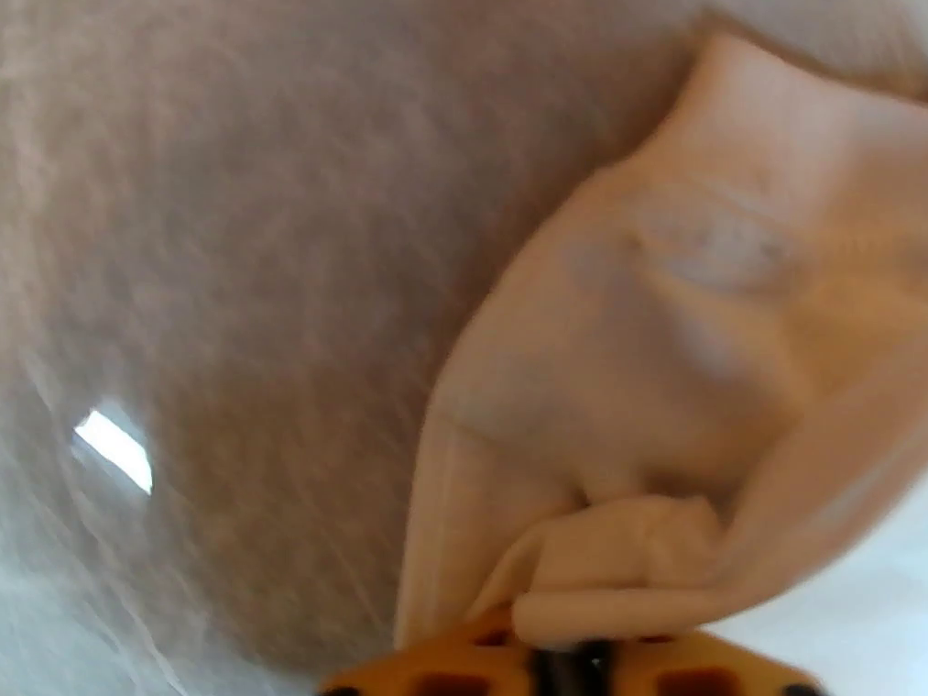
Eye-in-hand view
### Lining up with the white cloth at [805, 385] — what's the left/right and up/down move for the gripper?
4.7 cm to the right / 2.7 cm up

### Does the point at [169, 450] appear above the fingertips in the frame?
yes

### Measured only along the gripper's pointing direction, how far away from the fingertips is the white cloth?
1.6 cm

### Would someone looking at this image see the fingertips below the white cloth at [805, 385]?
yes

